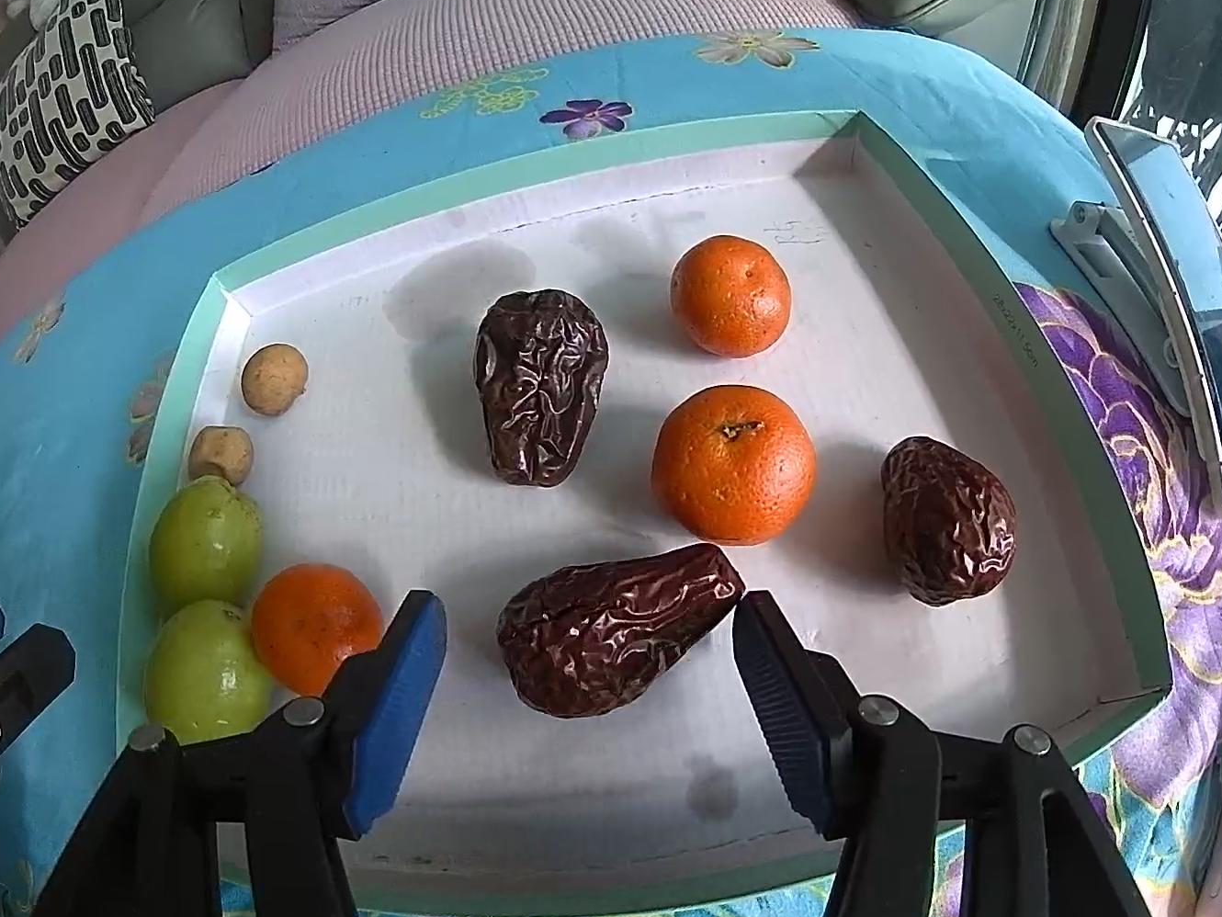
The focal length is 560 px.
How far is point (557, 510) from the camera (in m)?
0.154
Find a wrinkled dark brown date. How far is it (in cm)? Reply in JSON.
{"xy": [590, 635], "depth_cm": 10.7}
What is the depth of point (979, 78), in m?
0.233
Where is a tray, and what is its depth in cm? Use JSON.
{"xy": [657, 801], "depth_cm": 11.5}
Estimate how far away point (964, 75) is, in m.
0.236
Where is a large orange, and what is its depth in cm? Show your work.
Position in the image: (733, 469)
Endpoints: (672, 412), (796, 515)
Size in the image = sqrt((796 - 672)**2 + (515 - 412)**2) = 161 px
Actual size ~ 3.6 cm
Distance = focal length * actual size / size in the image = 560 * 3.6 / 161 = 12.5 cm
